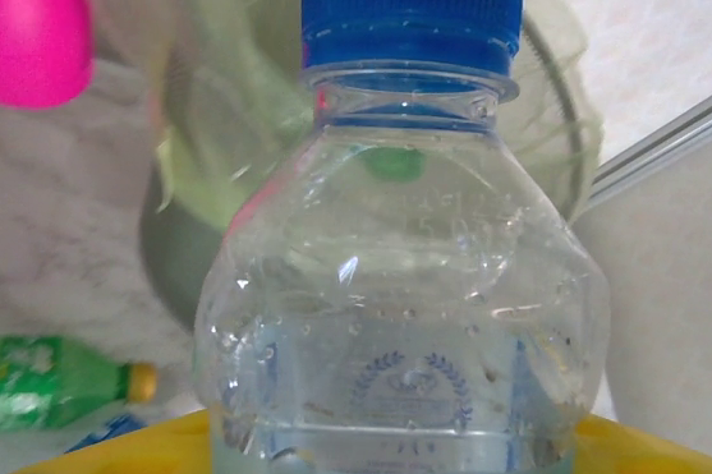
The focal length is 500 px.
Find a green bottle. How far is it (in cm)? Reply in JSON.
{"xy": [37, 383], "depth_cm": 30.9}
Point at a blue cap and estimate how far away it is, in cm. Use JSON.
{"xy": [450, 17], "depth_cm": 6.9}
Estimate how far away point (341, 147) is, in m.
0.072
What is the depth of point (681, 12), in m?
0.526
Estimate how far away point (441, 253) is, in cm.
6.5
